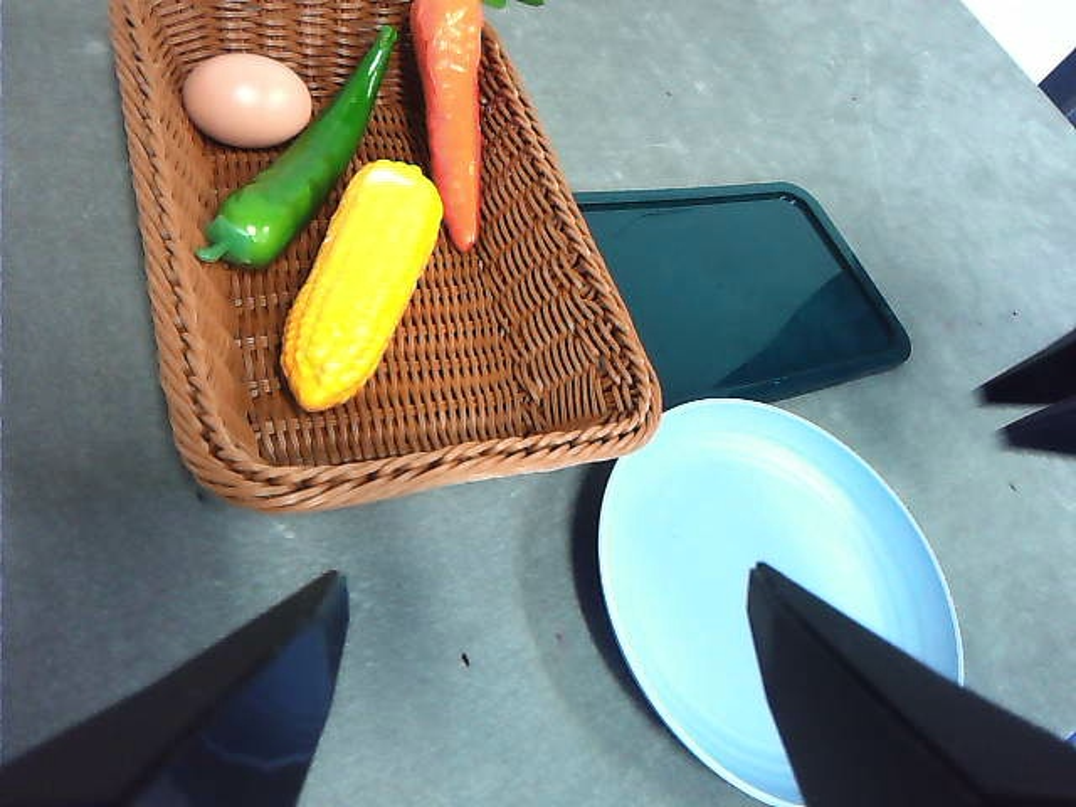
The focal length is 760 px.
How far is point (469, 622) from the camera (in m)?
0.325
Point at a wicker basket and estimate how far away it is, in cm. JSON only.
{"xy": [422, 473], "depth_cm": 27.8}
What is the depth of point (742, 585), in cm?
38.2
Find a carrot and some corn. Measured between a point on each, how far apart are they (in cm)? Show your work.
Carrot: pixel (451, 101), depth ≈ 40.3 cm
Corn: pixel (362, 278), depth ≈ 32.3 cm
Gap across the image ≈ 10.9 cm
Depth gap = 40.3 - 32.3 = 8.0 cm
Straight-line distance = √(gap across the image² + depth gap²) = √(10.9² + 8.0²) = 13.5 cm
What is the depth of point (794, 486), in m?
0.430
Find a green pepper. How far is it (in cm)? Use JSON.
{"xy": [305, 168], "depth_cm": 36.5}
